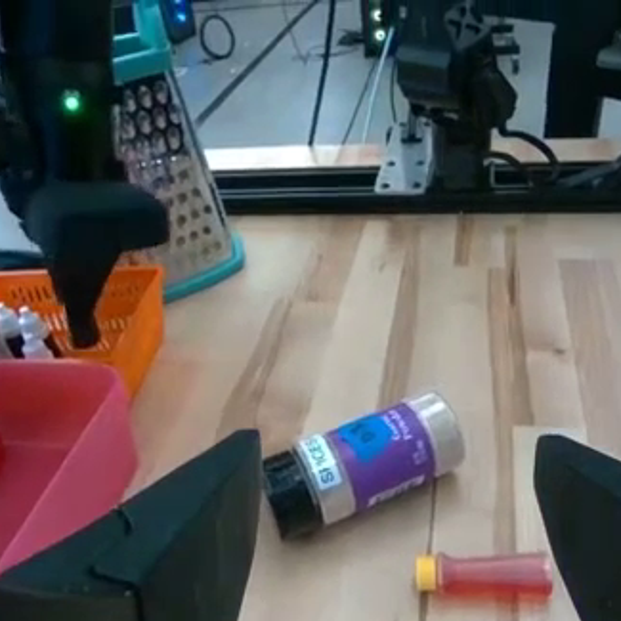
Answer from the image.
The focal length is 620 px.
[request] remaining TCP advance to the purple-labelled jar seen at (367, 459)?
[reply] 18.7cm.
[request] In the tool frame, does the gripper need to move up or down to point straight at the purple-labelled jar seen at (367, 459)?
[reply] Down.
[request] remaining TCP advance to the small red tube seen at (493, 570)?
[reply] 14.8cm.
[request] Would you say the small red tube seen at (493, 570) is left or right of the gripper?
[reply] Right.
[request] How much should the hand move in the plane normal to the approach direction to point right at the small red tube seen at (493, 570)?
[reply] Right: 6.2cm, then down: 14.7cm.
